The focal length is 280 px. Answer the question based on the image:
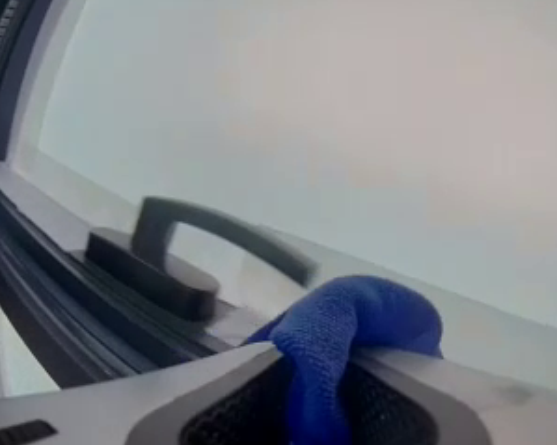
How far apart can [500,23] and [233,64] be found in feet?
0.601

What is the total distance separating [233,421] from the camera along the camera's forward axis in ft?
0.233

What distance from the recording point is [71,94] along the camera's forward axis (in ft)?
0.927

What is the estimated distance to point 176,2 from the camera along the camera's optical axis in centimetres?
21.7

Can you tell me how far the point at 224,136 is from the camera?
0.630 ft

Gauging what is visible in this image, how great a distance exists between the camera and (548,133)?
0.112 meters

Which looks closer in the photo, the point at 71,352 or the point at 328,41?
the point at 71,352

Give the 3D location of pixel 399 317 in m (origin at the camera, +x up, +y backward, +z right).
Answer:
(-0.036, -0.095, 0.044)

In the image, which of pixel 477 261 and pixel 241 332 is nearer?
pixel 477 261

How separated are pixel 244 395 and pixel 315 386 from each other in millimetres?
24

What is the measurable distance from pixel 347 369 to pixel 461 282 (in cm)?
9.3

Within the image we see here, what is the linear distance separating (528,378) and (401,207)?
13.4cm

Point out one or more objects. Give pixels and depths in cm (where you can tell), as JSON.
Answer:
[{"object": "blue cloth", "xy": [336, 358], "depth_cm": 8.5}, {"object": "black window handle", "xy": [179, 254]}]

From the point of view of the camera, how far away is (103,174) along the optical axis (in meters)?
0.248

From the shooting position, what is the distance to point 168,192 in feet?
0.698

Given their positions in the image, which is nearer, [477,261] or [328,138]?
[477,261]

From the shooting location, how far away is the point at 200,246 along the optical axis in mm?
199

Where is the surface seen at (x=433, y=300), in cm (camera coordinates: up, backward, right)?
(-4.5, -14.2, 8.7)
